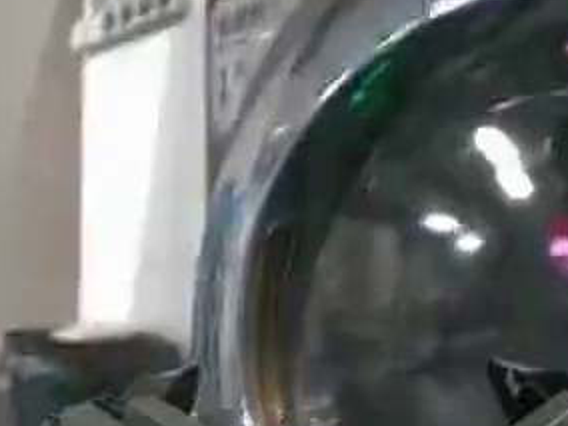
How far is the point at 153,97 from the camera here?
1956 mm

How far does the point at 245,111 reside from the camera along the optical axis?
562 millimetres

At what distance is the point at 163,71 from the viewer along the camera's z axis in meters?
1.93

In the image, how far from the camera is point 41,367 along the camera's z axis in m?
1.72

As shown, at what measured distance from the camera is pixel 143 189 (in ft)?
6.52

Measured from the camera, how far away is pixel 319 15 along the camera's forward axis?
51.0 centimetres

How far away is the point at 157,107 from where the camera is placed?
6.381 feet

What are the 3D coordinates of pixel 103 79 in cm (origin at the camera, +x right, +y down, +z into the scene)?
(-57.2, -42.3, 209.3)

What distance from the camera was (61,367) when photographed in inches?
67.34

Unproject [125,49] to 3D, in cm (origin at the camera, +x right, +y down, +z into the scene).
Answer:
(-48.6, -50.1, 202.1)

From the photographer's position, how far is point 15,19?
162.8cm

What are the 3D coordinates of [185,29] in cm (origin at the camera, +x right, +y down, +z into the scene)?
(-28.0, -52.1, 186.7)
